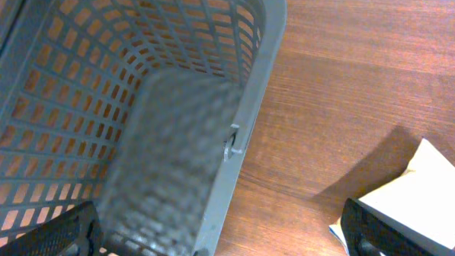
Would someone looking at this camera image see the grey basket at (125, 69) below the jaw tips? No
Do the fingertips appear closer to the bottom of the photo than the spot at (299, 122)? Yes
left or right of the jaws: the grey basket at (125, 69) Left
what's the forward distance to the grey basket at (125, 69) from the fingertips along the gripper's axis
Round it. 15in
